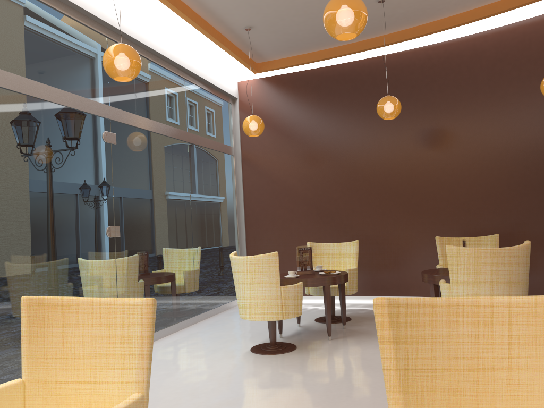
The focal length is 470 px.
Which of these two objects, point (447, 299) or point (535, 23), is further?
point (535, 23)

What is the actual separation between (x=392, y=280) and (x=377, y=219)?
0.94m

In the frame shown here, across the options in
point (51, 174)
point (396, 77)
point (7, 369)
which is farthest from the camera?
point (396, 77)

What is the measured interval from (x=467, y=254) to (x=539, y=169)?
3023mm

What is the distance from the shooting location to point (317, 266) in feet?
18.9

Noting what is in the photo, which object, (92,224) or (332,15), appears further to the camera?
(92,224)

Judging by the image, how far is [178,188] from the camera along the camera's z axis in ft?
20.5

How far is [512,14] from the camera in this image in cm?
623

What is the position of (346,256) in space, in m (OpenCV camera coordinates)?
(1.01, 0.71, 6.39)

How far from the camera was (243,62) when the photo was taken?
24.3 ft

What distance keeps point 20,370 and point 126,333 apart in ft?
7.82

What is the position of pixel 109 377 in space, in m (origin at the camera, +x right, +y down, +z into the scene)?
(-0.70, 0.75, 2.04)

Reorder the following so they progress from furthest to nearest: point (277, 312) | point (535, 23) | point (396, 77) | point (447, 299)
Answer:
point (396, 77) > point (535, 23) > point (277, 312) > point (447, 299)

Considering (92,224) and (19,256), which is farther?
(92,224)

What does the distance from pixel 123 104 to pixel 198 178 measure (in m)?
1.81

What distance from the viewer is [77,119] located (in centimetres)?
458

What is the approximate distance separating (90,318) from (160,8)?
4434mm

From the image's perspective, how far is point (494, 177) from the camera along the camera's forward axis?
646 centimetres

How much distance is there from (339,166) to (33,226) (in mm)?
4760

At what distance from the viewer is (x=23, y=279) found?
3863mm

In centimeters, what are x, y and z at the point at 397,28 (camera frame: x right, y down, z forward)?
(181, -253, 678)

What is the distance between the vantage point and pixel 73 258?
4399mm

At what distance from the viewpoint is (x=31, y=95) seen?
4.06 m
